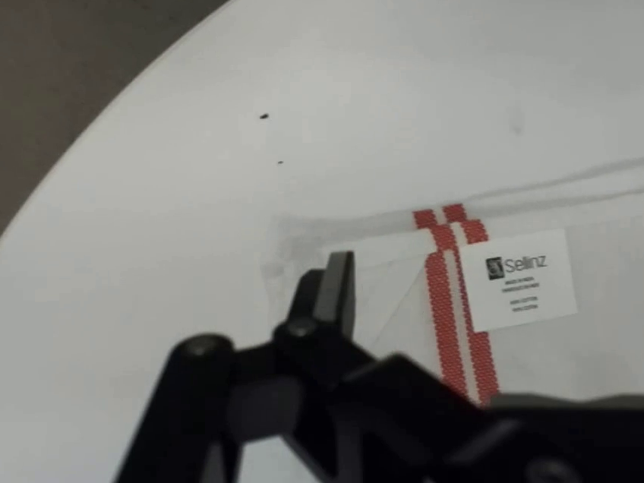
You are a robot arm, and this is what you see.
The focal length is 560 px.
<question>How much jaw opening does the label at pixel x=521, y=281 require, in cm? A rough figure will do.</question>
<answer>5 cm.</answer>
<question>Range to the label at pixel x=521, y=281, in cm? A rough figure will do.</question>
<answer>26 cm.</answer>
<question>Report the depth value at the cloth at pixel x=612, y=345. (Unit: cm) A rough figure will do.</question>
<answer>27 cm.</answer>
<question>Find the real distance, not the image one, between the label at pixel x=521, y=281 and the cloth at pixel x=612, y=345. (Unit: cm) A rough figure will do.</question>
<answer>5 cm.</answer>
